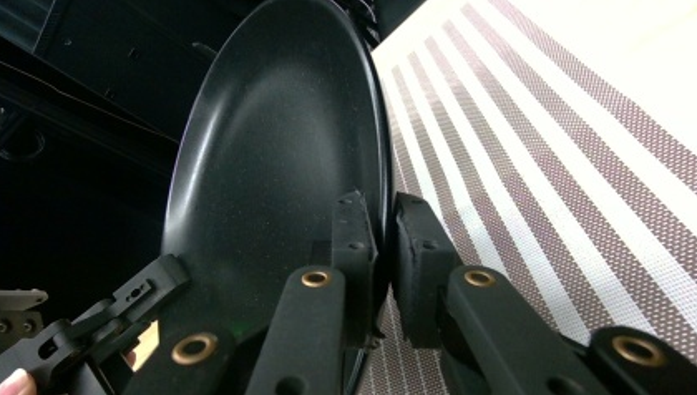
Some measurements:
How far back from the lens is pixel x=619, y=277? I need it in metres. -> About 0.169m
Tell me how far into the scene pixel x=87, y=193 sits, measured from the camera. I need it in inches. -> About 58.7in
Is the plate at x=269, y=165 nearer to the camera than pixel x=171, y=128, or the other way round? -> The plate at x=269, y=165
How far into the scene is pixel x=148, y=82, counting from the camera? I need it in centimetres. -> About 158.3cm
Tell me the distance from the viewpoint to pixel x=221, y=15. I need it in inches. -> About 67.4in
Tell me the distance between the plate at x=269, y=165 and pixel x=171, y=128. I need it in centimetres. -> About 166.0cm
